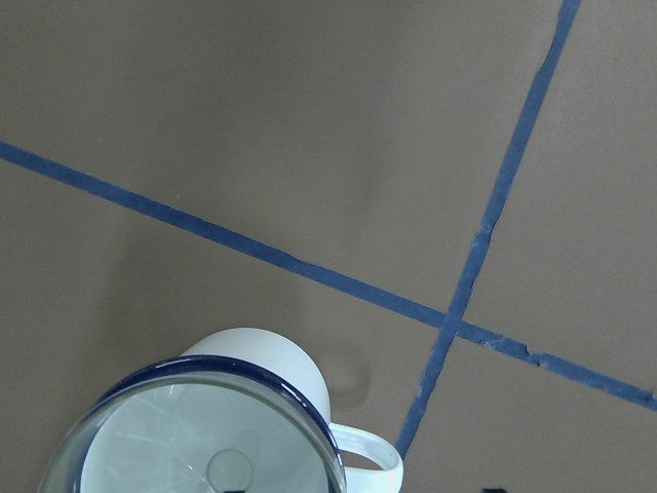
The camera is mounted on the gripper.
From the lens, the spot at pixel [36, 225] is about 0.281 metres away.
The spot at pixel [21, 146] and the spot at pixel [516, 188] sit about 0.292 metres from each other.
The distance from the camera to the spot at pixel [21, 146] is 0.280 metres.
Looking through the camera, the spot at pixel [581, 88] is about 0.280 metres away.
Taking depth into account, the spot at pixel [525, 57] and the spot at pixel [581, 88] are 0.038 metres apart.
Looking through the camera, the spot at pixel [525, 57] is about 0.279 metres away.
